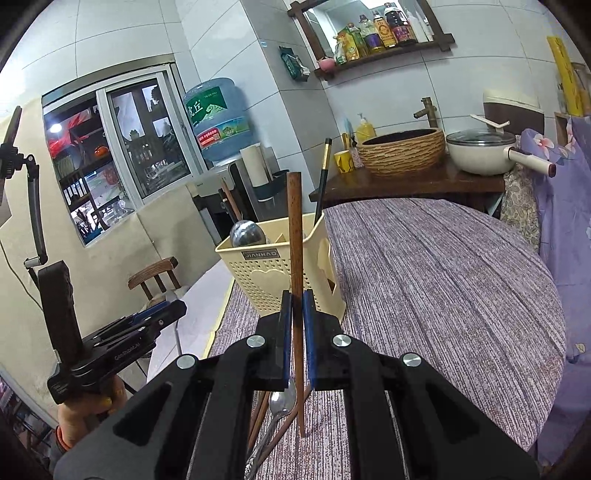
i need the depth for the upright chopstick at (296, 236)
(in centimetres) 10.8 centimetres, roughly.
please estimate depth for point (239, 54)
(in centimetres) It's 79.3 centimetres away.
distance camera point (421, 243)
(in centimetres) 39.6 centimetres, roughly.
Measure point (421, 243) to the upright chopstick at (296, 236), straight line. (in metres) Looks like 0.378 metres.
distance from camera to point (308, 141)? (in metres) Point (308, 141) sits about 0.986 metres away.
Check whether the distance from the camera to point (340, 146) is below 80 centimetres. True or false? False.
